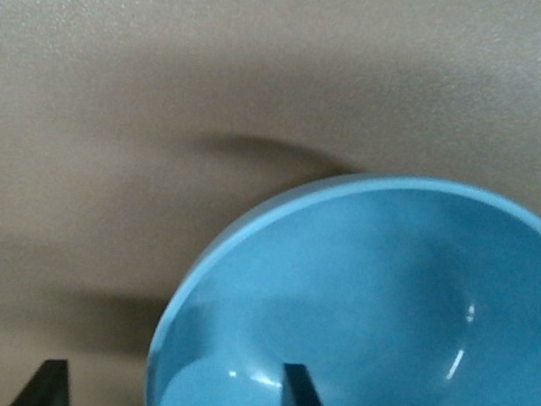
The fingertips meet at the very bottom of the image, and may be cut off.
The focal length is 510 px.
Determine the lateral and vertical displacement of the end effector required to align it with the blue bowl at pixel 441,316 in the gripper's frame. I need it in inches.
3.9 to the right; 0.8 up
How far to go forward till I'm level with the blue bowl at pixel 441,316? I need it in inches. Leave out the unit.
1.1
